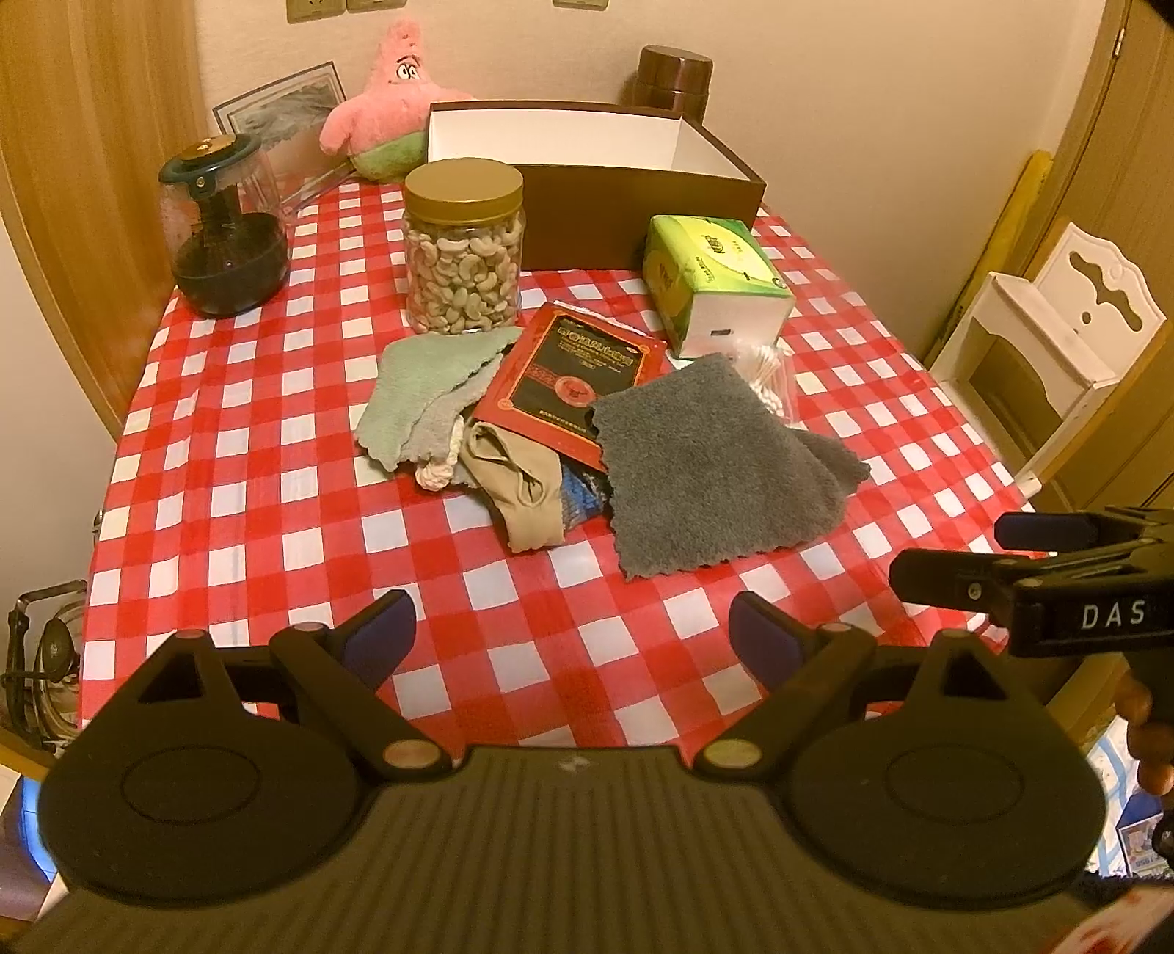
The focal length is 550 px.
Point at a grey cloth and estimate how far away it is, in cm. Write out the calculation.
Location: (711, 478)
Edges: (706, 356), (753, 553)
Size in the image = sqrt((753 - 706)^2 + (553 - 356)^2) = 203 px
Real size ≈ 13.9 cm
Distance = focal length * real size / size in the image = 550 * 13.9 / 203 = 37.7 cm
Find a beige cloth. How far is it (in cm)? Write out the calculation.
Location: (519, 472)
Edges: (489, 423), (557, 543)
Size in the image = sqrt((557 - 489)^2 + (543 - 423)^2) = 138 px
Real size ≈ 8.3 cm
Distance = focal length * real size / size in the image = 550 * 8.3 / 138 = 33.1 cm
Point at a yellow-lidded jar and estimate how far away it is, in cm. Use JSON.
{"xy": [462, 207], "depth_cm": 35.6}
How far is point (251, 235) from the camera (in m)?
0.406
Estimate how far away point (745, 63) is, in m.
0.732
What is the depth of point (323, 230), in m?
0.563
